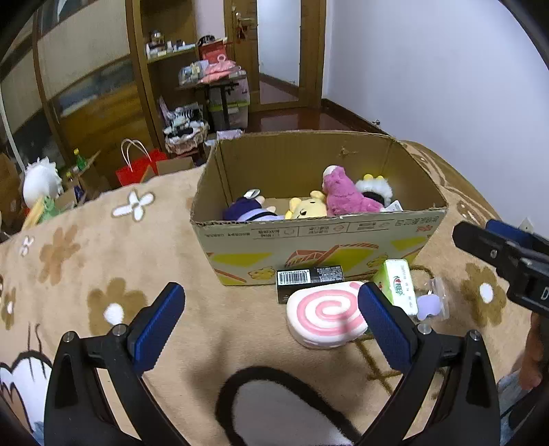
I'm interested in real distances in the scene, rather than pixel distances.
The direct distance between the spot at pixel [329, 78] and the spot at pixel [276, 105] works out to 0.618 m.
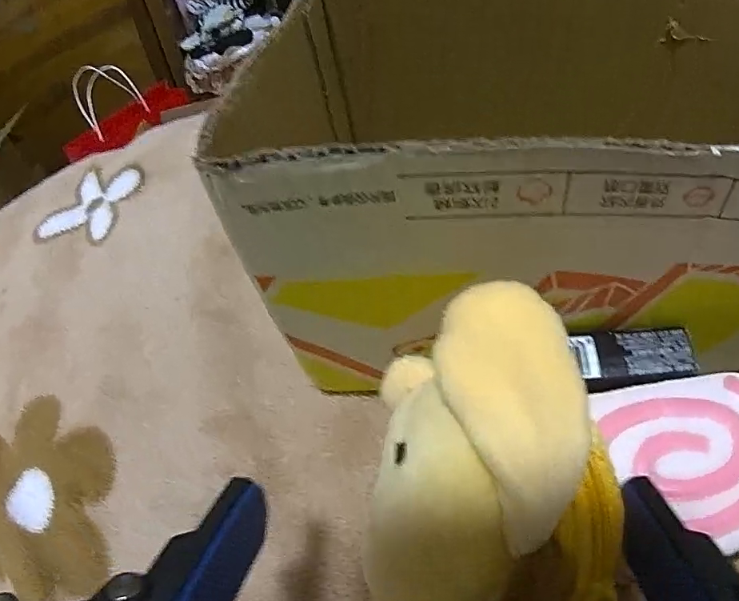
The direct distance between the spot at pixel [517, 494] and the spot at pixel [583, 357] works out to 0.065 m.
